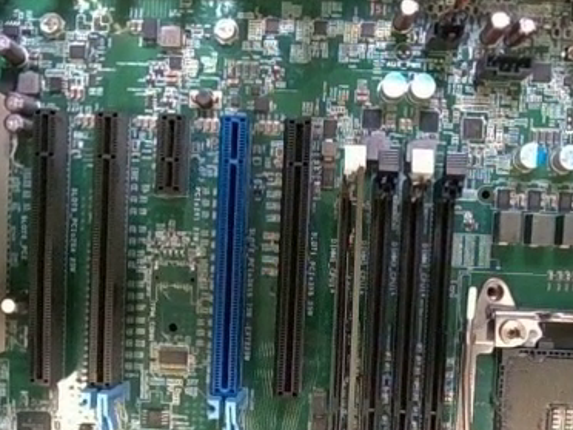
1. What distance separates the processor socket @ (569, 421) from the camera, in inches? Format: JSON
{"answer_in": 7.6}
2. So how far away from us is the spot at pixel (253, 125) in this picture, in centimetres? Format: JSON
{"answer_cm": 20.4}
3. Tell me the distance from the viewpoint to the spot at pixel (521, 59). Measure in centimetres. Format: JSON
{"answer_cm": 19.3}
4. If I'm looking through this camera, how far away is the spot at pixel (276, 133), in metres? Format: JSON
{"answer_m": 0.204}
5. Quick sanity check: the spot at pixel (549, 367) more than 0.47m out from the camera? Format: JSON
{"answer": false}
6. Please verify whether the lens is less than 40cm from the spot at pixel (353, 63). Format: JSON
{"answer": true}
